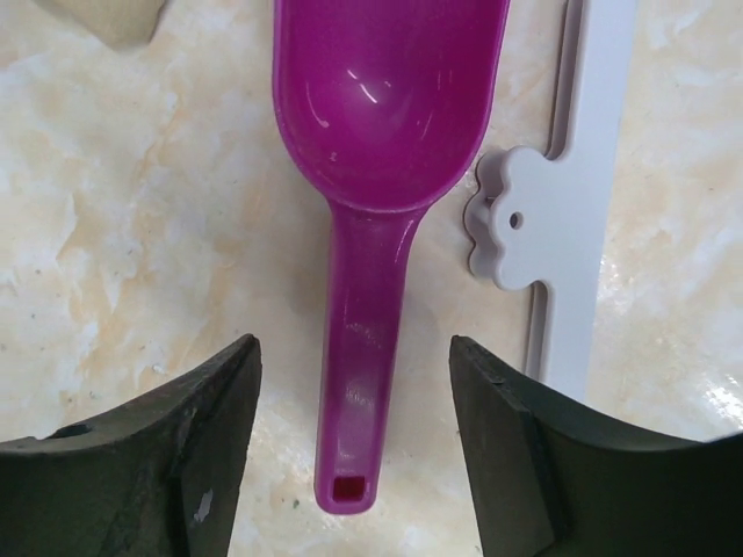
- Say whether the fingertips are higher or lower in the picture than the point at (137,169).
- In the picture, the fingertips appear lower than the point at (137,169).
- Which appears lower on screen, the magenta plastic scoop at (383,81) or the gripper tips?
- The gripper tips are lower in the photo.
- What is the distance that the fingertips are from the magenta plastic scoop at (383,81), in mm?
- The magenta plastic scoop at (383,81) sits 80 millimeters from the gripper's fingertips.
